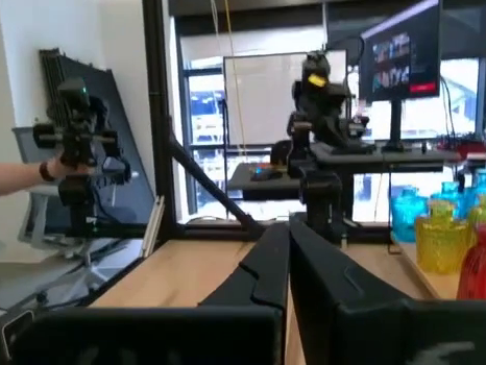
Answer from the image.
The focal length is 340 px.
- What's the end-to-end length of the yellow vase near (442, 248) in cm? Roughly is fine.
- 11 centimeters.
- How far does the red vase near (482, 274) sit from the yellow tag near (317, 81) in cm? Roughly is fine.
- 49 centimeters.
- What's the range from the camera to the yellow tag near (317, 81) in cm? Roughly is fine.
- 72 centimeters.
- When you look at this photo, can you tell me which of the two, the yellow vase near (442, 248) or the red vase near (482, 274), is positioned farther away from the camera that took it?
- The yellow vase.
